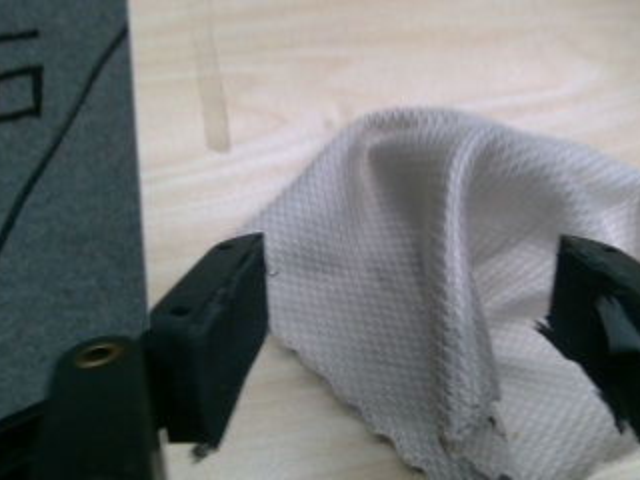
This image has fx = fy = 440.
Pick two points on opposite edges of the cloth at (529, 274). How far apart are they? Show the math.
Real size ~ 12.3 cm
Opposite edges: (376, 433), (630, 170)
Apparent size = sqrt((630 - 376)**2 + (433 - 170)**2) = 366 px
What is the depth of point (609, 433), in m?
0.14
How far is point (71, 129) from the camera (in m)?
0.86
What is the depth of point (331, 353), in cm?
15.1
